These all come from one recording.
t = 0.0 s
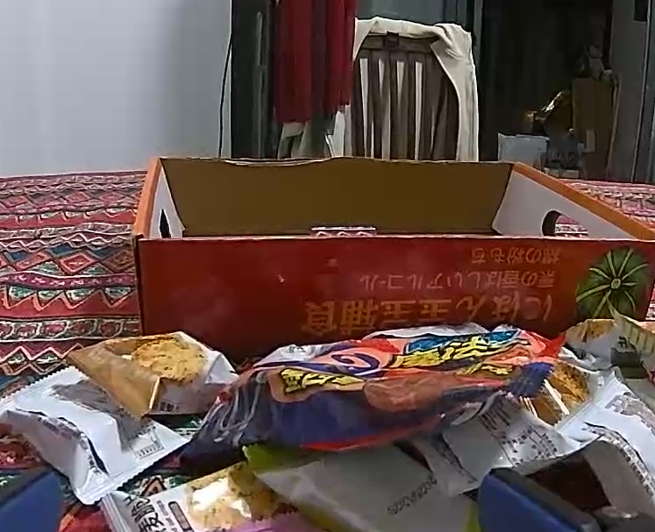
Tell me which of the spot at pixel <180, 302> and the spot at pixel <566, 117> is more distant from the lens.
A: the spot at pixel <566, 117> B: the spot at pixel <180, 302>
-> A
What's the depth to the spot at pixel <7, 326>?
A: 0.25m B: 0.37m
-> B
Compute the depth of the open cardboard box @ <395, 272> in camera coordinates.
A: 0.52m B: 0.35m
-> B
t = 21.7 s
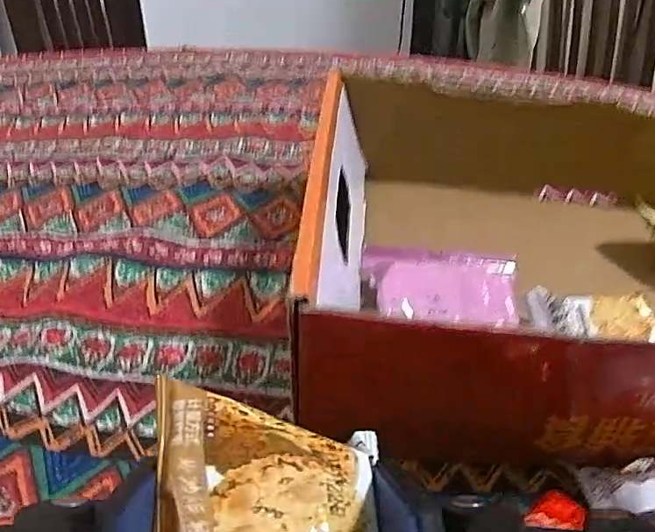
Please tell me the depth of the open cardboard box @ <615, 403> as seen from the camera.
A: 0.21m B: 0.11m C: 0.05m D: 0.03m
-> A
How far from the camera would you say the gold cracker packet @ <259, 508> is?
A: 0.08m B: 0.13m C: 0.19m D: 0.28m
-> B
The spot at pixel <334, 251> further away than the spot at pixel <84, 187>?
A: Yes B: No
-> B
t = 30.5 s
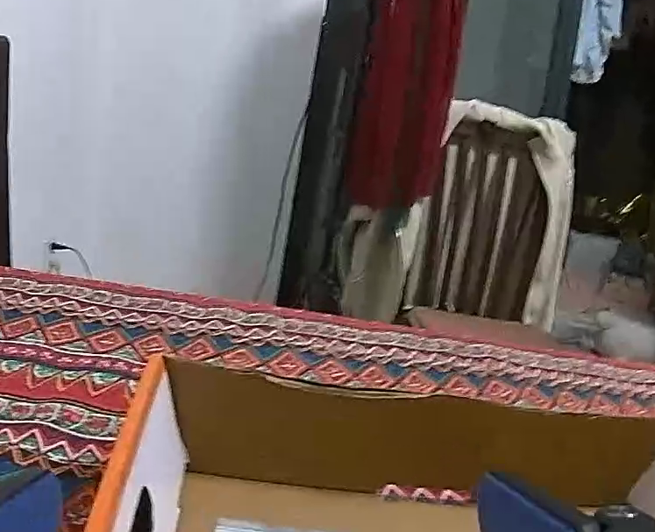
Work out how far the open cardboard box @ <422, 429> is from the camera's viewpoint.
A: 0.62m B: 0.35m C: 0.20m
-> B
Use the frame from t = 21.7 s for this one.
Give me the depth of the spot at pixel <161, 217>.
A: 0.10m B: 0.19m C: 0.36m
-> C
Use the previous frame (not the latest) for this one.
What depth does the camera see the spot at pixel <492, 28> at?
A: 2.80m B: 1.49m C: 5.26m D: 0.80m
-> B
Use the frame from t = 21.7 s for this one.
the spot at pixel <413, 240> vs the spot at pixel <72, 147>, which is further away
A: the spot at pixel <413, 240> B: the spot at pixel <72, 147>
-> B
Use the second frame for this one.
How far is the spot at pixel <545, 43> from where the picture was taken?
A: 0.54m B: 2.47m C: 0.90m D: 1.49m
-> D
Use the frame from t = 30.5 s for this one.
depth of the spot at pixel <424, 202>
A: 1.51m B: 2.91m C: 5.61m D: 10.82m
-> A
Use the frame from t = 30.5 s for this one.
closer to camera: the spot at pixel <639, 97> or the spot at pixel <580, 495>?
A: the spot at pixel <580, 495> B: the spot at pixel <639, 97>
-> A
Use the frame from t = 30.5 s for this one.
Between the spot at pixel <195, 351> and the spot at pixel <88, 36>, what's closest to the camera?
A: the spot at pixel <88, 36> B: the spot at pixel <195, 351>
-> B
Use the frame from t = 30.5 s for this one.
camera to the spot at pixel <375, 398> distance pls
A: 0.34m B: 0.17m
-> A
